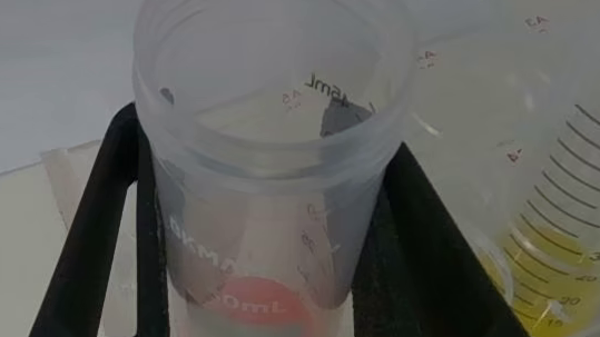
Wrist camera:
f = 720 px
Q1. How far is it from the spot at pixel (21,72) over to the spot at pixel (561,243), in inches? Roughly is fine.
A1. Looks like 8 inches.

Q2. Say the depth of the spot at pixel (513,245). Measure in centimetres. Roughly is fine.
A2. 16 centimetres.

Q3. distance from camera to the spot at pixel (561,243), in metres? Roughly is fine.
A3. I'd say 0.15 metres.

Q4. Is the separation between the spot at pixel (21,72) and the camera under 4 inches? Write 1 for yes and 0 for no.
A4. 0

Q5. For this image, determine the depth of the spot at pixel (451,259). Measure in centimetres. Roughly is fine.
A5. Maybe 9 centimetres.

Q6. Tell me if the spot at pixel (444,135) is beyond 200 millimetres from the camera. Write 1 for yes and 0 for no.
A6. 1

